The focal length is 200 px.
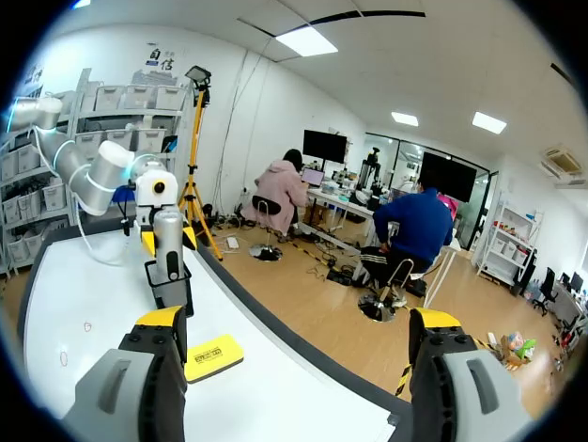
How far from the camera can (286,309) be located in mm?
1425

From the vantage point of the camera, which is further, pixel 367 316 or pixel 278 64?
pixel 278 64

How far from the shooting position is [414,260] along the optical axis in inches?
45.74

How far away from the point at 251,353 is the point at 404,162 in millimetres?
5915

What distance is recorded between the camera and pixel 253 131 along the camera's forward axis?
2.80m

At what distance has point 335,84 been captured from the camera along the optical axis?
3.07 metres

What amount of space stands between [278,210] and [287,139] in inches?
80.84

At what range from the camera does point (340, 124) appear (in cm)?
432.2

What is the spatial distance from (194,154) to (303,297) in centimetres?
164.1

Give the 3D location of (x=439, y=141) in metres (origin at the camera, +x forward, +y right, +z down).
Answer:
(4.069, 3.989, -2.230)

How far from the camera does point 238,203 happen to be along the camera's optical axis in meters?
3.06

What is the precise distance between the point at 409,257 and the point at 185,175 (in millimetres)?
2550

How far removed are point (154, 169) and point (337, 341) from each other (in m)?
1.40

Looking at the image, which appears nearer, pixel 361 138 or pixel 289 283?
pixel 289 283

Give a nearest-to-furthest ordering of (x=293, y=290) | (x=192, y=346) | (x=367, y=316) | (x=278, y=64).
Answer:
(x=192, y=346) < (x=367, y=316) < (x=293, y=290) < (x=278, y=64)

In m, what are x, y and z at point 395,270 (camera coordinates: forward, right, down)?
(1.240, 0.721, 0.347)

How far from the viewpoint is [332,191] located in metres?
2.17

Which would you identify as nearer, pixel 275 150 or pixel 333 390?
pixel 333 390

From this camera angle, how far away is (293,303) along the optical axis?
4.937 feet

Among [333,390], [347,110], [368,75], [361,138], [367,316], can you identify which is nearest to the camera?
[333,390]

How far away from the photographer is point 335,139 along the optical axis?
2264mm

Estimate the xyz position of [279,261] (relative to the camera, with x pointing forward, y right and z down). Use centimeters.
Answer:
(207.4, -15.6, 43.4)

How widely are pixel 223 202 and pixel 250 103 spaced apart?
1.57 m
